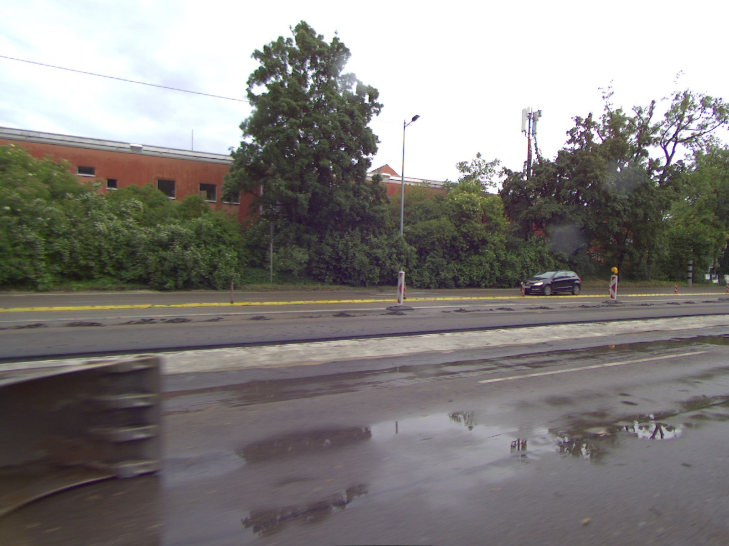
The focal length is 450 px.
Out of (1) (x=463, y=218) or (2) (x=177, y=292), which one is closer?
(2) (x=177, y=292)

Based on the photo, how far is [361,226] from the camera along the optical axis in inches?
1138

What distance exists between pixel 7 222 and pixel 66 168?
20.3 feet

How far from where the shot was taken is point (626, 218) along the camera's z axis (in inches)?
1548

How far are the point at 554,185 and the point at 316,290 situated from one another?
76.9 feet

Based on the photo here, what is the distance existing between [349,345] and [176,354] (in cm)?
304

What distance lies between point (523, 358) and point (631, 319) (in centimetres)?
785

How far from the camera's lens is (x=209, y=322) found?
1059cm

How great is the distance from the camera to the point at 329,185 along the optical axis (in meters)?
27.6

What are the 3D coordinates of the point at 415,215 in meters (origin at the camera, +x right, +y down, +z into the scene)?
(3.34, -3.58, 28.91)

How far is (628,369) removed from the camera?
6782 millimetres

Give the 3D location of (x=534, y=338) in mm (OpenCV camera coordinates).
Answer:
(3811, 1413, 9868)

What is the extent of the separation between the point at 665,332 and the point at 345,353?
27.9ft

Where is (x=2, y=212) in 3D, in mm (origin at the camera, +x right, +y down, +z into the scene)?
(-14286, -2293, 18561)

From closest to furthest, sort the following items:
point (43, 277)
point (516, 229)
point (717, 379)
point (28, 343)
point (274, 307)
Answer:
1. point (717, 379)
2. point (28, 343)
3. point (274, 307)
4. point (43, 277)
5. point (516, 229)

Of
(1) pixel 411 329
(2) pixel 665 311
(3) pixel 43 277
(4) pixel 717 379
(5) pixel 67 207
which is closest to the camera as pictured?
(4) pixel 717 379

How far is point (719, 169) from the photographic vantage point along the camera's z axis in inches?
1611

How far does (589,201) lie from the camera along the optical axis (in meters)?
39.1

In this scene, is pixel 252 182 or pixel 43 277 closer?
pixel 43 277

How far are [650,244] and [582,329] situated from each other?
3446 cm

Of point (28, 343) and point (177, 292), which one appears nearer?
point (28, 343)

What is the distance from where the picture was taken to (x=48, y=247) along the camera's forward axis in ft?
65.0

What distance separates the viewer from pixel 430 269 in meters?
28.0
